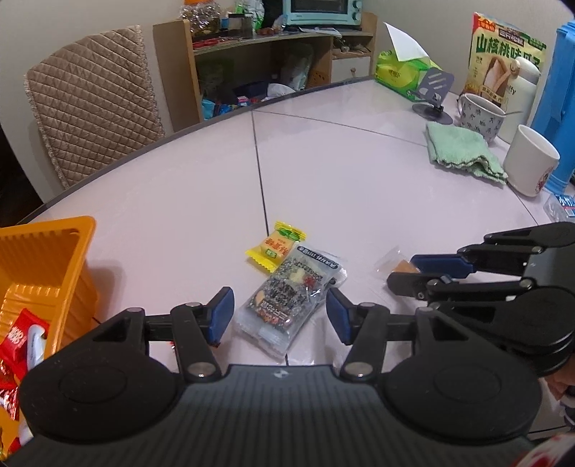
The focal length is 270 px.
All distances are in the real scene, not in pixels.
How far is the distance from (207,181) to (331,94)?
328mm

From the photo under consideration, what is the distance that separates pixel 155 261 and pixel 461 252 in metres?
0.251

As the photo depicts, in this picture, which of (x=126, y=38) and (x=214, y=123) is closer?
(x=214, y=123)

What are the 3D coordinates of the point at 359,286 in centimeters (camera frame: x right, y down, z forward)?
(6.3, 4.7, 20.4)

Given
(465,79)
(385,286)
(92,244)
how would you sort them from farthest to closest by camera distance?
1. (465,79)
2. (92,244)
3. (385,286)

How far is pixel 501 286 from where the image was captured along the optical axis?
4.05 inches

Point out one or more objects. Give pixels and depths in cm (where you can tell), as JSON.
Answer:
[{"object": "grey snack bag", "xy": [288, 298], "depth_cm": 17.2}, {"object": "orange basket", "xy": [47, 259]}]

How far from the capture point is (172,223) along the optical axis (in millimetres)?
252

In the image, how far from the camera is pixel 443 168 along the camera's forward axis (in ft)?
1.021

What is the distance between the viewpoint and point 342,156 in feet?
1.056

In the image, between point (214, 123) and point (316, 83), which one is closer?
point (214, 123)

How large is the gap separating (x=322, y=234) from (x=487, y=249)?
14.2cm

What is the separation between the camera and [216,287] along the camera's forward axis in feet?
0.672

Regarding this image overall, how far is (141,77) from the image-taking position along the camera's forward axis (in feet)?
2.301

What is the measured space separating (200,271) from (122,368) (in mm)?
164

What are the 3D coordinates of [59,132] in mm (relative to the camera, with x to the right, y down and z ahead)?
(-725, -312, 611)

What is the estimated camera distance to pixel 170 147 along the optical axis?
13.69 inches

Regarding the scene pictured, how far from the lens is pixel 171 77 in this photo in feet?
2.713
